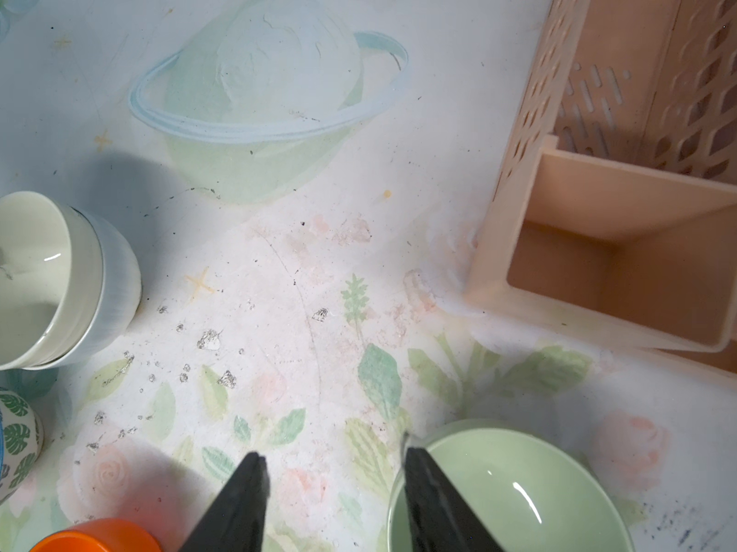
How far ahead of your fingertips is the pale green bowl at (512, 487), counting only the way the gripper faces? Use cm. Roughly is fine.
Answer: 7 cm
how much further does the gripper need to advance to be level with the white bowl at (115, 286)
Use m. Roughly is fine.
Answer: 0.14 m
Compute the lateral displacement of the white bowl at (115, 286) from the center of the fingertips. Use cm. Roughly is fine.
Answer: Left by 16 cm
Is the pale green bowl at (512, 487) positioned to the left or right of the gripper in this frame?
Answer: Right
